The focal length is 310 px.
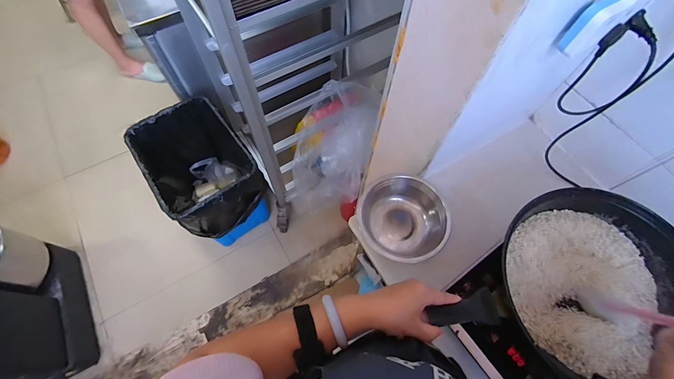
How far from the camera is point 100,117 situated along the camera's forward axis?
1.76 meters

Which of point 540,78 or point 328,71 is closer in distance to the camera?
point 540,78

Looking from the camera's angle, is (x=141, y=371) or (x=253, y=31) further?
(x=141, y=371)

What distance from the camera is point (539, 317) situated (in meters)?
0.51

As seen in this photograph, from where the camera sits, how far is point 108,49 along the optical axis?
1757mm

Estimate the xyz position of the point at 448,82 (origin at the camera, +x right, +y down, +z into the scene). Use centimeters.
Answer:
(17.5, -16.9, 48.4)

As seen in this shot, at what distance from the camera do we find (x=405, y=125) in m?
0.67

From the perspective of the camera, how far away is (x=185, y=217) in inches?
39.46

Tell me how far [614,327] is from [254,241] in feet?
4.34

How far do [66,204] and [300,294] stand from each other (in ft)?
4.44

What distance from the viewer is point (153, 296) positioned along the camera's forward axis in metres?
1.38

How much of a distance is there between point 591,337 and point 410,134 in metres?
0.47

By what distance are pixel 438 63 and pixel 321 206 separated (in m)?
0.81

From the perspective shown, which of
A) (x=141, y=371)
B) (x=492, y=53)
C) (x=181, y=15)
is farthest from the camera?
(x=141, y=371)

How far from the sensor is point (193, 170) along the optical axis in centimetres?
145.9

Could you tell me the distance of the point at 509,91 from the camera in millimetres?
772

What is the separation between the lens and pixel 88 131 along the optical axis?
1709 millimetres

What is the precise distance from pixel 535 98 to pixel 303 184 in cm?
77.4

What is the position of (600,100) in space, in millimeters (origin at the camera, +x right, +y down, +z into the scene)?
(544, -183, 633)

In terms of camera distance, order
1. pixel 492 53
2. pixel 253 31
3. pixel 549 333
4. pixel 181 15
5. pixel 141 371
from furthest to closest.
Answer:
pixel 141 371 > pixel 253 31 > pixel 181 15 > pixel 549 333 > pixel 492 53

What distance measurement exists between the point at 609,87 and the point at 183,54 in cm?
124.0

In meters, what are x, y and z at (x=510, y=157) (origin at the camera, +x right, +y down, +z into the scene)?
(0.470, -0.087, 0.831)
